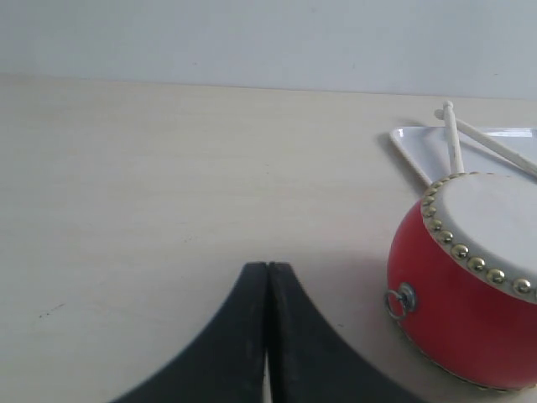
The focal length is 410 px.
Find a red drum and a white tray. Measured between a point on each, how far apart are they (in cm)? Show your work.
Red drum: pixel (461, 297), depth: about 24.5 cm
White tray: pixel (422, 144), depth: about 55.9 cm
Difference in the image plane: about 15.2 cm
Depth difference = 55.9 - 24.5 = 31.4 cm
Distance = sqrt(difference in the image plane^2 + depth difference^2) = sqrt(15.2^2 + 31.4^2) = 34.9 cm
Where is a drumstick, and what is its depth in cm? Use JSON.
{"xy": [509, 154], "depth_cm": 52.8}
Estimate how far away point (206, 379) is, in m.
0.06
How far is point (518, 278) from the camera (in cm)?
23.0
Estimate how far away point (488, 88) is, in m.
0.72
